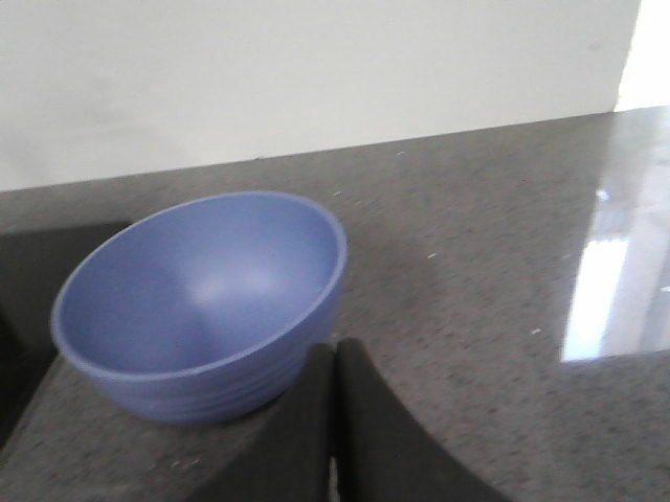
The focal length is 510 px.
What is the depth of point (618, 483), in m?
0.226
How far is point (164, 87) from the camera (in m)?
0.509
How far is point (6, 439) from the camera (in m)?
0.282
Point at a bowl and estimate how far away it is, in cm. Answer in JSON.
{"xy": [192, 318], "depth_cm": 33.0}
